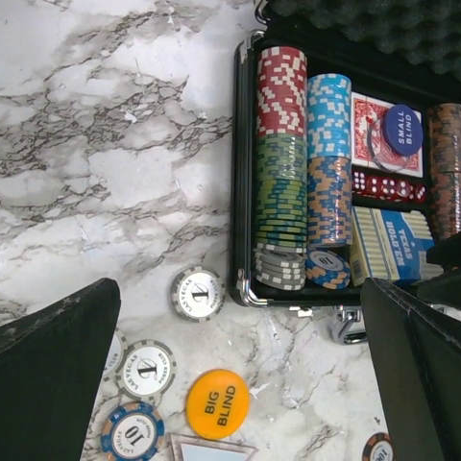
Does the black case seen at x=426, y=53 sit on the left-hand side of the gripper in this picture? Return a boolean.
False

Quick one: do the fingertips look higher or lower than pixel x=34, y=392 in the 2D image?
Higher

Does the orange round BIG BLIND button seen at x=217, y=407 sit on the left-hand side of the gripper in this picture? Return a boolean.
True

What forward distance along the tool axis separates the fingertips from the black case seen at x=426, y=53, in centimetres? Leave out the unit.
28

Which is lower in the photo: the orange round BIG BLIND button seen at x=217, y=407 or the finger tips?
The orange round BIG BLIND button seen at x=217, y=407

